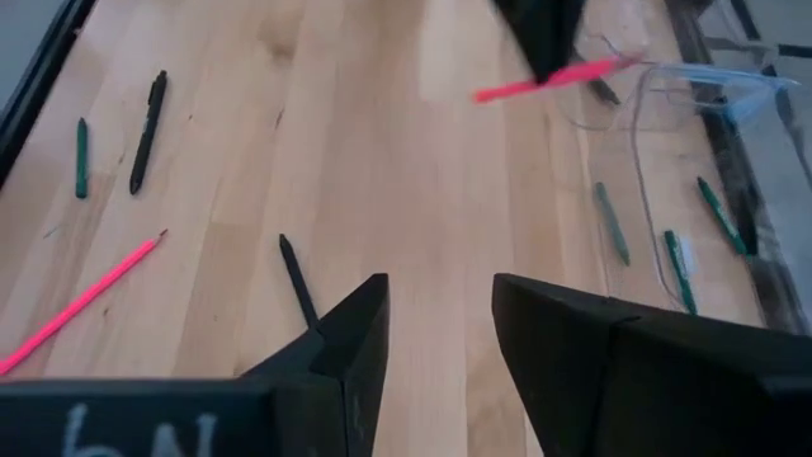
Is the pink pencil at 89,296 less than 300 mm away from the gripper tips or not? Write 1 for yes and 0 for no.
0
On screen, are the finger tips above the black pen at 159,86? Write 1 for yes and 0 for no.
0.
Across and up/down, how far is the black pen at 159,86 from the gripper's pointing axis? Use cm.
Left 26.9 cm; up 4.3 cm.
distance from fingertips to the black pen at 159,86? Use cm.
Approx. 44.6 cm.
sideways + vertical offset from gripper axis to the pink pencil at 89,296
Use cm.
Left 27.3 cm; down 11.6 cm.
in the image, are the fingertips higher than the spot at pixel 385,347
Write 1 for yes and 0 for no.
1.
